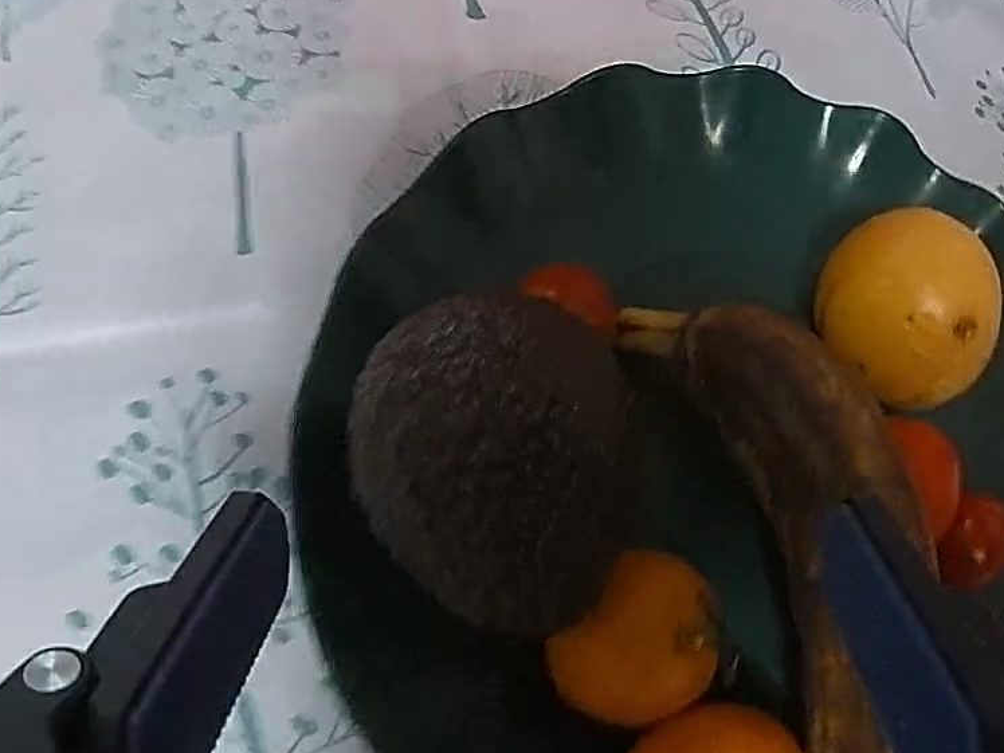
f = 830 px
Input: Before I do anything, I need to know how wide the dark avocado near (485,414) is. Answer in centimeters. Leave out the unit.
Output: 5.3
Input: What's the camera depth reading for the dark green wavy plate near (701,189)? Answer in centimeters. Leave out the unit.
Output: 24.1
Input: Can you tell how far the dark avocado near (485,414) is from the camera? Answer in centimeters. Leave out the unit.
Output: 15.0
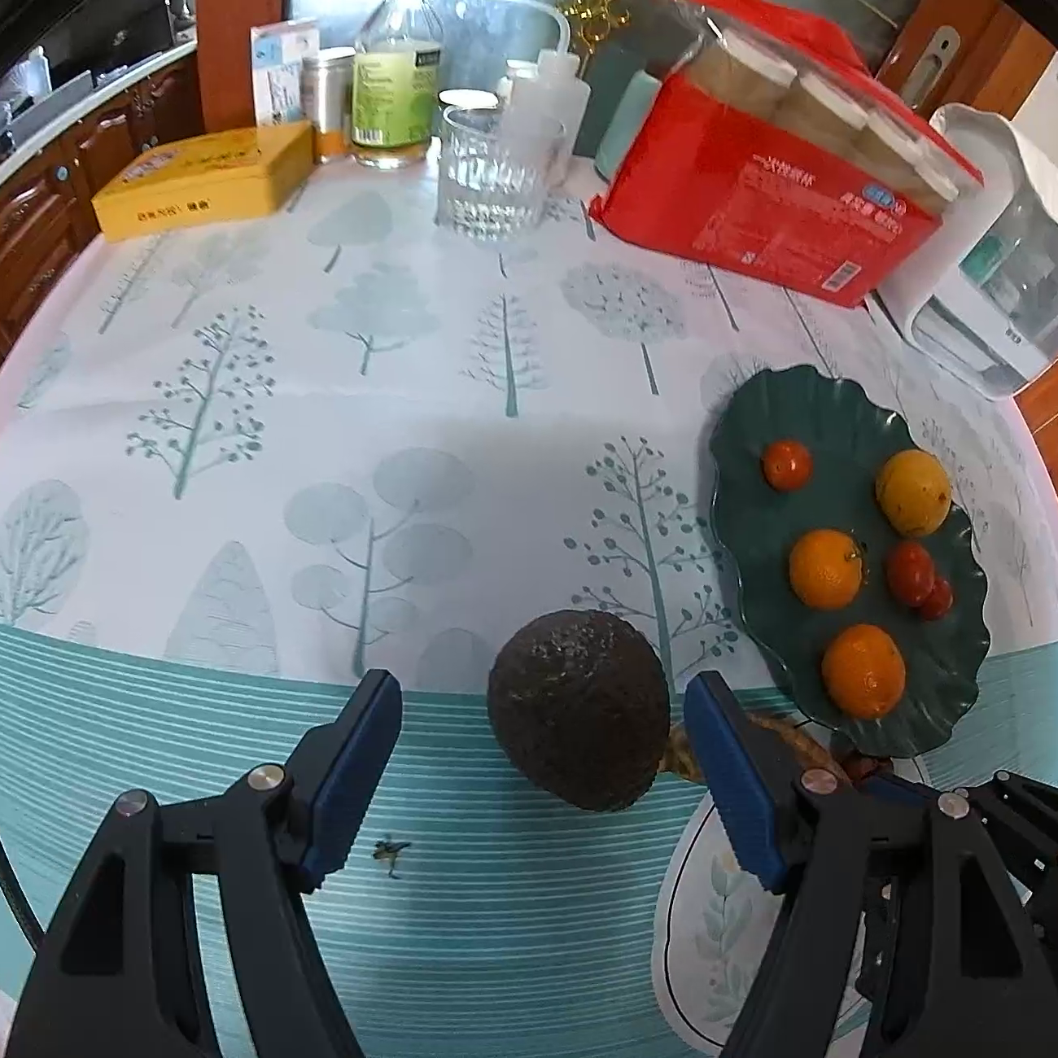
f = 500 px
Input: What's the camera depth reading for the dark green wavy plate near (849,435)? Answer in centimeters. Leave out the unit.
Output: 28.3
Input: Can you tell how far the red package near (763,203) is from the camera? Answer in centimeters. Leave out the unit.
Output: 27.2
